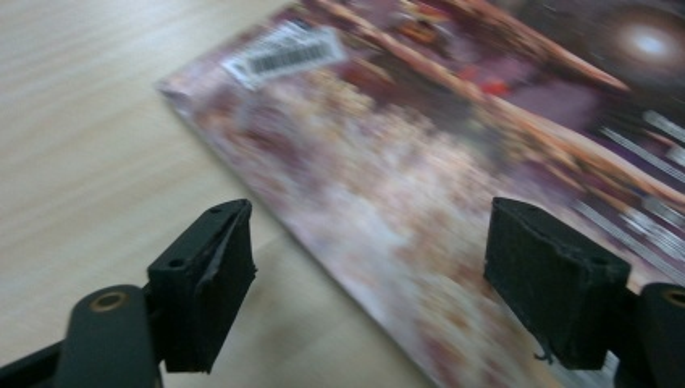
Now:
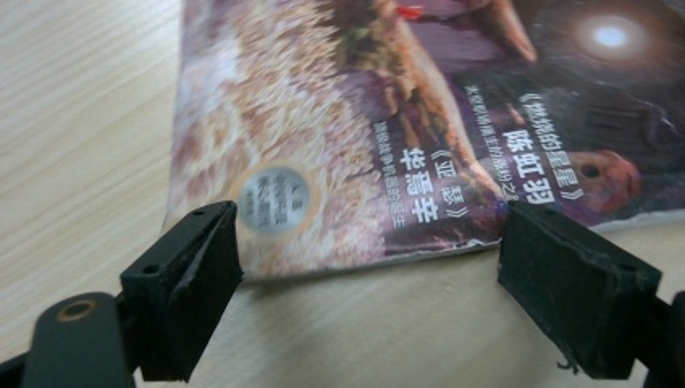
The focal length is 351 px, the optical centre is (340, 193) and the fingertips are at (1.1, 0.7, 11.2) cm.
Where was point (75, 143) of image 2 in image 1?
[42, 146]
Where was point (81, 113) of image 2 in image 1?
[52, 115]
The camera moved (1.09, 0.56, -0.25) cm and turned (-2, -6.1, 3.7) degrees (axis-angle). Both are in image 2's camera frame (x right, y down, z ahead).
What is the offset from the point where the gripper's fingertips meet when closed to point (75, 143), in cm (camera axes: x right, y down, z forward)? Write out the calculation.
Same point in image 1: (42, 146)
Lens distortion: small
Without the rotation = (42, 146) rotated by (2, 6.1, -3.7) degrees = (98, 154)
Shift in x = 98 - 75 = 23 px
Pixels from centre = 98 - 340 = -242 px
Depth = (focal length * move right - pixels from centre * move ahead) / shift = (351 * 1.09 - (-242) * (-0.25)) / 23 = (382.59 - 60.5) / 23 = 322.09 / 23 = 14.0 cm
Right of the camera = (x - centre x) * depth / focal length = (75 - 340) * 14.0 / 351 = -10.6 cm
Down from the camera = (y - centre y) * depth / focal length = (143 - 193) * 14.0 / 351 = -2.0 cm
Offset = (right, down, depth) - fingertips = (-10.6, -2.0, 14.0) - (1.1, 0.7, 11.2) = (-11.7, -2.7, 2.8) cm
Between the fingers? no
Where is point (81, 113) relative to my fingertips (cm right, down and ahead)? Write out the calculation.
Same point in image 1: (52, 115)
Lens distortion: small
Without the rotation = (52, 115) rotated by (2, 6.1, -3.7) degrees = (104, 125)
Shift in x = 104 - 81 = 23 px
Pixels from centre = 104 - 340 = -236 px
Depth = (focal length * move right - pixels from centre * move ahead) / shift = (351 * 1.09 - (-236) * (-0.25)) / 23 = (382.59 - 59) / 23 = 323.59 / 23 = 14.1 cm
Right of the camera = (x - centre x) * depth / focal length = (81 - 340) * 14.1 / 351 = -10.4 cm
Down from the camera = (y - centre y) * depth / focal length = (113 - 193) * 14.1 / 351 = -3.2 cm
Offset = (right, down, depth) - fingertips = (-10.4, -3.2, 14.1) - (1.1, 0.7, 11.2) = (-11.5, -3.9, 2.9) cm
Between the fingers? no
